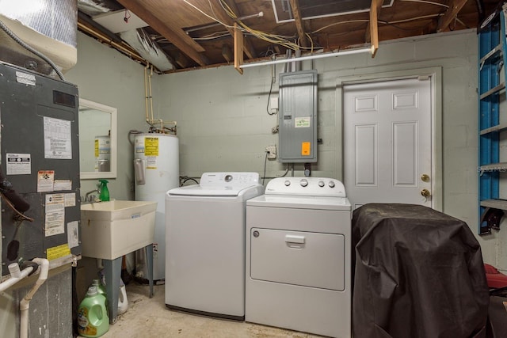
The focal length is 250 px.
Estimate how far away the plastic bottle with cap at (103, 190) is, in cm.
229.9
